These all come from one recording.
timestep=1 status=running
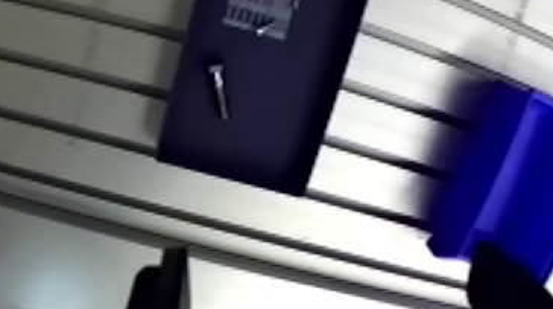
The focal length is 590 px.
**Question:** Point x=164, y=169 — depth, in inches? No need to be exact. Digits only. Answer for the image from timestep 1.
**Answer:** 19

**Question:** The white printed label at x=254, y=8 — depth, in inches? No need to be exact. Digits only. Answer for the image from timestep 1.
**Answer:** 18

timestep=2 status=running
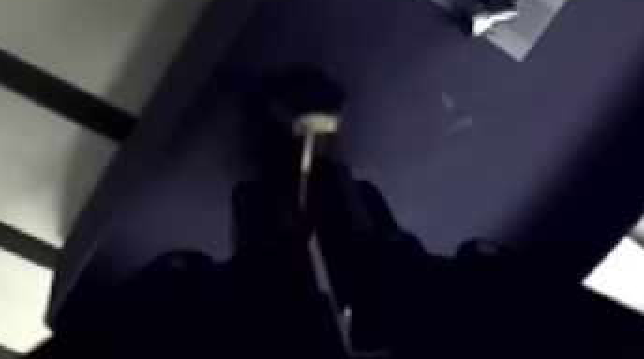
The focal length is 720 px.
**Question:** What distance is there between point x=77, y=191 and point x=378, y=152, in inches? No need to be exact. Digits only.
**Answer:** 3

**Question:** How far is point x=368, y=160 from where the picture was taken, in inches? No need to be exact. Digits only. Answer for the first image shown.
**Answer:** 20

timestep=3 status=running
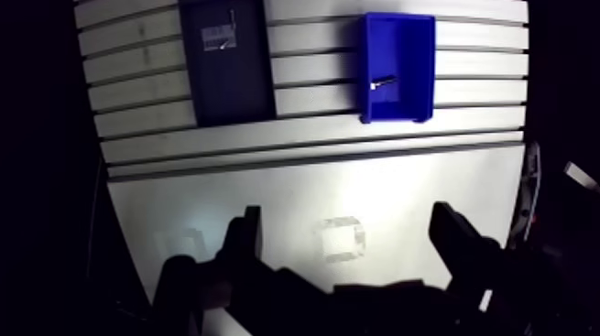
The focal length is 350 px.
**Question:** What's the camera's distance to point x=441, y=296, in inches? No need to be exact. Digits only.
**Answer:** 4

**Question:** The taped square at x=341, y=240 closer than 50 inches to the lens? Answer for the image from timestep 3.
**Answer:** Yes

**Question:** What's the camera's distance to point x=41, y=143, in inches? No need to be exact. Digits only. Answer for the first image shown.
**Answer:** 19

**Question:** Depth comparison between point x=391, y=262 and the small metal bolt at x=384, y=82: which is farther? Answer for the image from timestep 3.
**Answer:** point x=391, y=262

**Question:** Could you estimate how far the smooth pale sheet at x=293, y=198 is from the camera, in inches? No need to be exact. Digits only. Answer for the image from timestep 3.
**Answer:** 24

